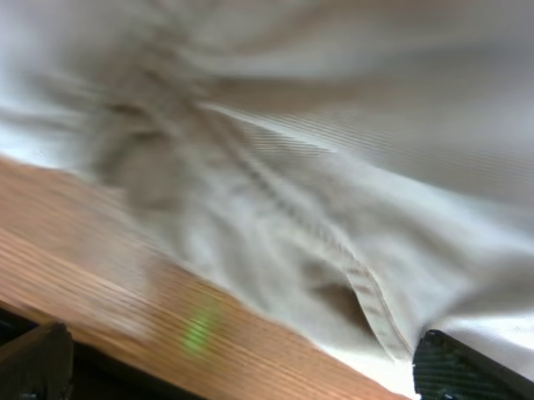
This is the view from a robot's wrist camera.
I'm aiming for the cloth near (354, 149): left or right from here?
That's right.

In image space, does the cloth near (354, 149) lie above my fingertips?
Yes.

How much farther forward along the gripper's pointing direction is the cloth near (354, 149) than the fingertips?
About 11 millimeters, forward only.

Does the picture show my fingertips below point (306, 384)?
No.

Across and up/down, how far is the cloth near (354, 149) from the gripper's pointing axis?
You'd move 25 millimeters right and 47 millimeters up.

